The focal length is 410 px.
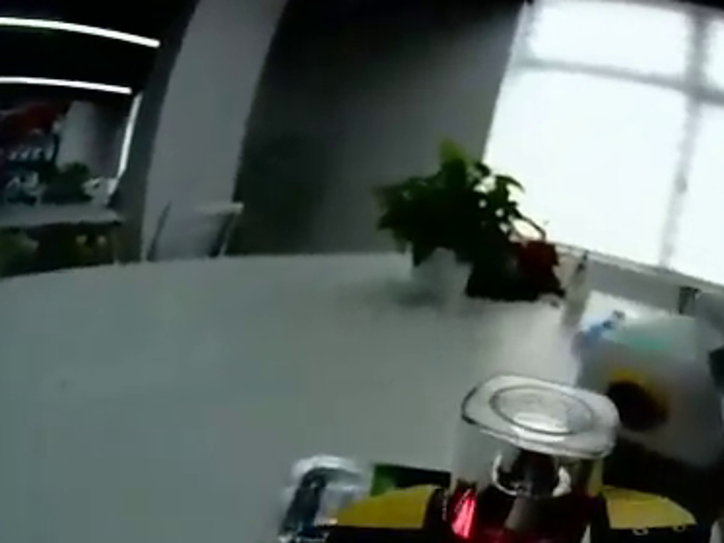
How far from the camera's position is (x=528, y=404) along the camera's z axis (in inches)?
3.67

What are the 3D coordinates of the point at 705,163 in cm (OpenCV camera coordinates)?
(172.1, -64.4, 154.6)

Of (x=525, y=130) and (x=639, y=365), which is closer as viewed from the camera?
(x=639, y=365)

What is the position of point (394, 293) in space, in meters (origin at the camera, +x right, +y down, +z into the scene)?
(0.078, 0.052, 0.966)

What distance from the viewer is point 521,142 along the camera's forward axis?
2.154 metres

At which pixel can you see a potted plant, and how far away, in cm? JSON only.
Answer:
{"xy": [459, 223], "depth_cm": 89.4}

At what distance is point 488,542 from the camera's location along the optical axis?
82 mm

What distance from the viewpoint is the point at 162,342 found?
0.504 m

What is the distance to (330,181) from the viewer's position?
280.4 centimetres

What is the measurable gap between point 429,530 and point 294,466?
0.246 m

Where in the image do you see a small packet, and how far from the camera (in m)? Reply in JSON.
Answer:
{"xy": [319, 497], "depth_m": 0.261}

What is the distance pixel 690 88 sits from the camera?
156.7 centimetres

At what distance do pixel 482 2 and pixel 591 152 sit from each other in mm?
1296

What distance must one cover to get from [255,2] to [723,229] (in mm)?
3152

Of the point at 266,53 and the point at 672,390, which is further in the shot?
the point at 266,53

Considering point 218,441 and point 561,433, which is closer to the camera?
point 561,433

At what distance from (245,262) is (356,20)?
8.177ft

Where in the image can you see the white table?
[132,400]

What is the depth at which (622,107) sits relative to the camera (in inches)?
71.33

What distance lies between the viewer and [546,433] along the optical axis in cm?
8.2
